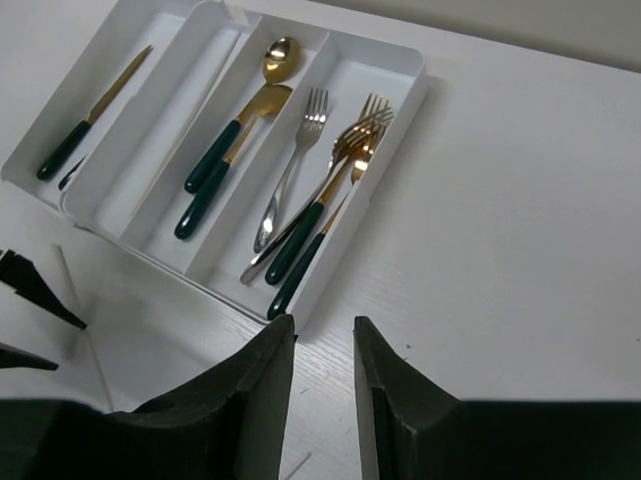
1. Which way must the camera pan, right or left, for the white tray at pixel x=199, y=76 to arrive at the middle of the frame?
left
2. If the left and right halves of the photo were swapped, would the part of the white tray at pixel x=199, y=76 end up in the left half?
no
